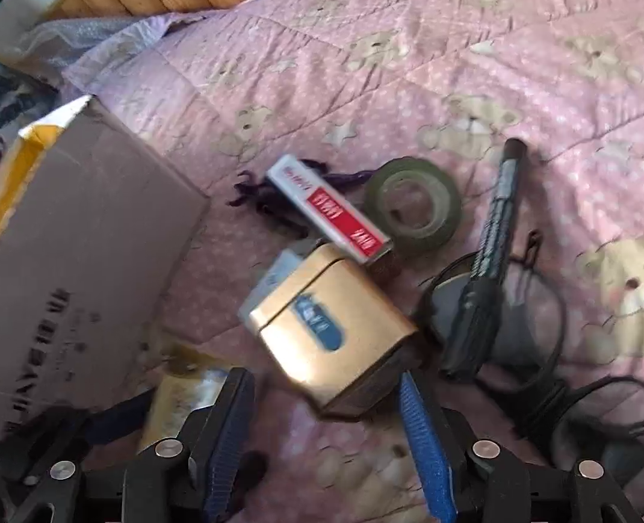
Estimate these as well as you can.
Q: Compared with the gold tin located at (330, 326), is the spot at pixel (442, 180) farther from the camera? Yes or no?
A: Yes
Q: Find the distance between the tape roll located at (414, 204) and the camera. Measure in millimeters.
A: That's 174 mm.
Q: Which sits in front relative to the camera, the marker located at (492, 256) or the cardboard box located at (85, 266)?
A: That's the marker.
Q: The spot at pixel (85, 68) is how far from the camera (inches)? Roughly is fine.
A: About 21 in from the camera.
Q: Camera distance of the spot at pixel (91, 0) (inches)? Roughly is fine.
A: 20 in or so.
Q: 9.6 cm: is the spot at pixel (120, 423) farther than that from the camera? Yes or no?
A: Yes
